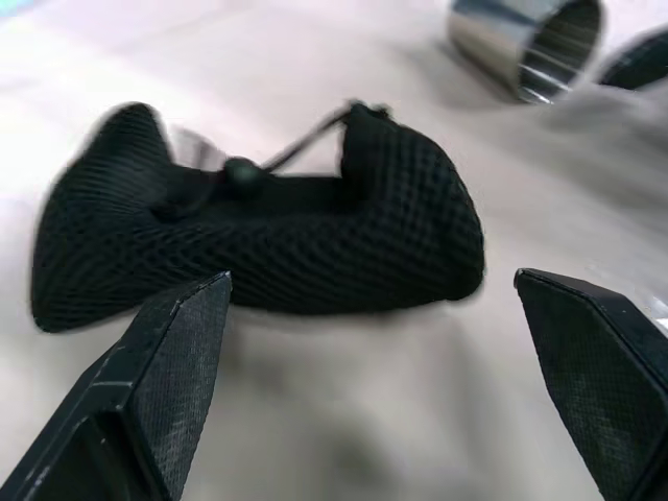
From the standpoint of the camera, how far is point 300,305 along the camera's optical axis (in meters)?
0.124

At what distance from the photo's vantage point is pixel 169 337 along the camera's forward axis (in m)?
0.069

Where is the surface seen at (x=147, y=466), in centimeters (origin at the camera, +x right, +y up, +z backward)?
(-2.8, -3.2, -6.1)

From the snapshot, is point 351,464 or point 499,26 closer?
point 351,464

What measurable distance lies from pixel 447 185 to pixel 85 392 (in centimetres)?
9.7

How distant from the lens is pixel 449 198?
0.116 metres

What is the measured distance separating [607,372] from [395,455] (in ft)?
0.212

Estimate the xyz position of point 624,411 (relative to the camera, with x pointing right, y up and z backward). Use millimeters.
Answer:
(45, -25, -64)

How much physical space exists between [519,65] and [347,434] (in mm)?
220

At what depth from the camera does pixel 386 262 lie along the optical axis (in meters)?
0.117

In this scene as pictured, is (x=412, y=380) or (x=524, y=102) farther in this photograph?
(x=524, y=102)

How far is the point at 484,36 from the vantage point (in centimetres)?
24.6

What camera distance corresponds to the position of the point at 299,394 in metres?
0.123

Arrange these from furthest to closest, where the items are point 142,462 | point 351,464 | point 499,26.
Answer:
point 499,26 → point 351,464 → point 142,462

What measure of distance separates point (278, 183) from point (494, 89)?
0.559 feet

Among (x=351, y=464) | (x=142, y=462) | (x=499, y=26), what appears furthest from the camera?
(x=499, y=26)

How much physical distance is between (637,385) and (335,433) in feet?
0.256

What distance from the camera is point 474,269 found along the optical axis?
0.118 m

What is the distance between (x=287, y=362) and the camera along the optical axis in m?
0.129

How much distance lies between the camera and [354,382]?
0.414 ft

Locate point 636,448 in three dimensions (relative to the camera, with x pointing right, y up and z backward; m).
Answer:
(0.045, -0.029, -0.061)

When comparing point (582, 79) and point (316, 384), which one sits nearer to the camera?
point (316, 384)
